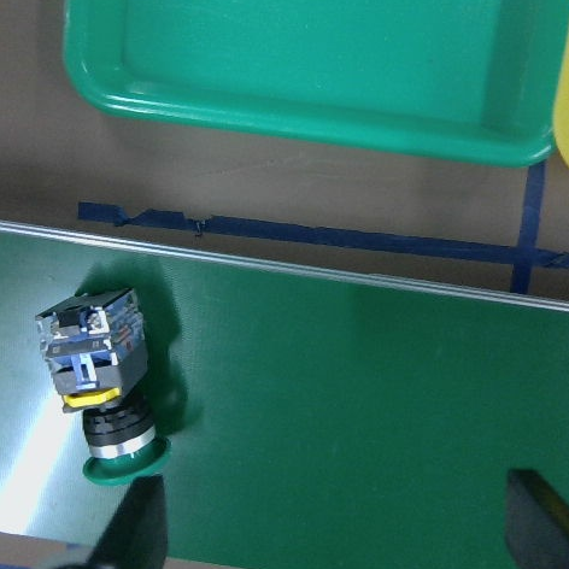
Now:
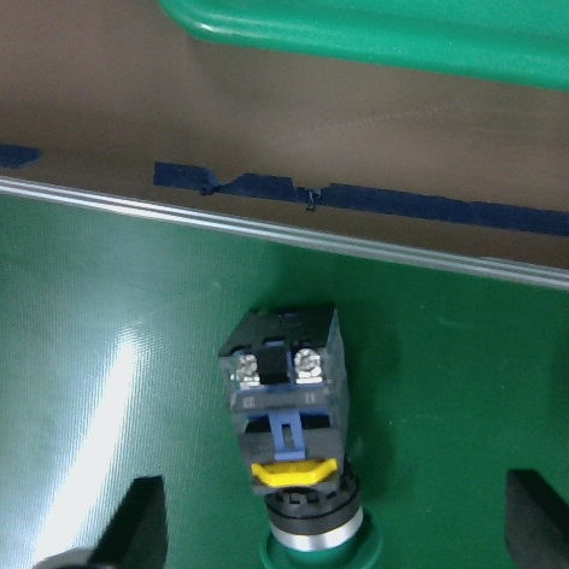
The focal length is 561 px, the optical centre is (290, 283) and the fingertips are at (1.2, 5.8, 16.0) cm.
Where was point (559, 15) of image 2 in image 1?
[366, 96]
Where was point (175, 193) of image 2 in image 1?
[95, 225]
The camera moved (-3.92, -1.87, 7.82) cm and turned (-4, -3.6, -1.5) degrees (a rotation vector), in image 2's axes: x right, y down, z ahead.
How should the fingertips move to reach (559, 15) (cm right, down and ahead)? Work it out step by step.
Same point in image 1: (366, 96)
Lens distortion: small
Corrected for the turn = (366, 96) rotated by (4, 3.6, 1.5) degrees = (410, 52)
Disparity in x = 410 - 559 = -149 px
Pixels from centre = 410 - 290 = 120 px
Depth = (focal length × move right - pixels from centre × move ahead) / disparity = (561 × (-3.92) - 120 × 7.82) / (-149) = (-2199.12 - 938.4) / (-149) = -3137.52 / (-149) = 21.1 cm
Right of the camera = (x - centre x) × depth / focal length = (559 - 290) × 21.1 / 561 = 10.1 cm
Down from the camera = (y - centre y) × depth / focal length = (15 - 283) × 21.1 / 561 = -10.1 cm
Offset = (right, down, depth) - fingertips = (10.1, -10.1, 21.1) - (1.2, 5.8, 16.0) = (8.9, -15.9, 5.1) cm
Between the fingers? no
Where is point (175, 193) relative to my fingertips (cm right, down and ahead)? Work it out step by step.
Same point in image 1: (95, 225)
Lens distortion: small
Corrected for the turn = (95, 225) rotated by (4, 3.6, 1.5) degrees = (134, 182)
Disparity in x = 134 - 175 = -41 px
Pixels from centre = 134 - 290 = -156 px
Depth = (focal length × move right - pixels from centre × move ahead) / disparity = (561 × (-3.92) - (-156) × 7.82) / (-41) = (-2199.12 - (-1219.92)) / (-41) = -979.2 / (-41) = 23.9 cm
Right of the camera = (x - centre x) × depth / focal length = (175 - 290) × 23.9 / 561 = -4.9 cm
Down from the camera = (y - centre y) × depth / focal length = (193 - 283) × 23.9 / 561 = -3.8 cm
Offset = (right, down, depth) - fingertips = (-4.9, -3.8, 23.9) - (1.2, 5.8, 16.0) = (-6.1, -9.6, 7.9) cm
Between the fingers? no
